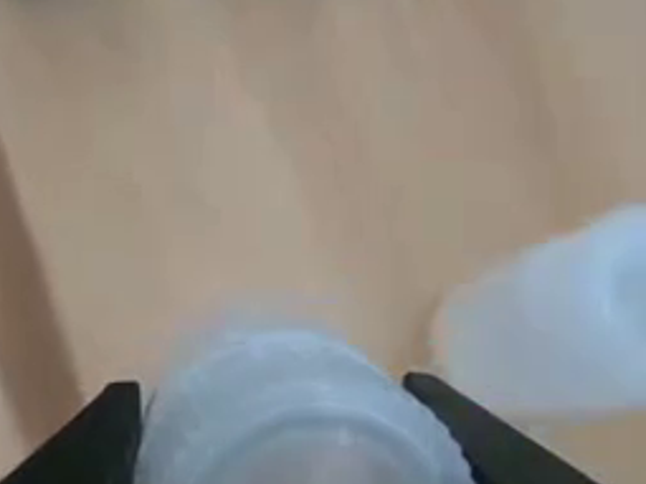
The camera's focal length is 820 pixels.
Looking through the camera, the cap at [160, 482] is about 78 millimetres away.
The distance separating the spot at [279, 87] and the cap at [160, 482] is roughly 138 millimetres.
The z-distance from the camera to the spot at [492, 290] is 166 millimetres.
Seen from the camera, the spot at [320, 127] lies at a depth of 202 millimetres.
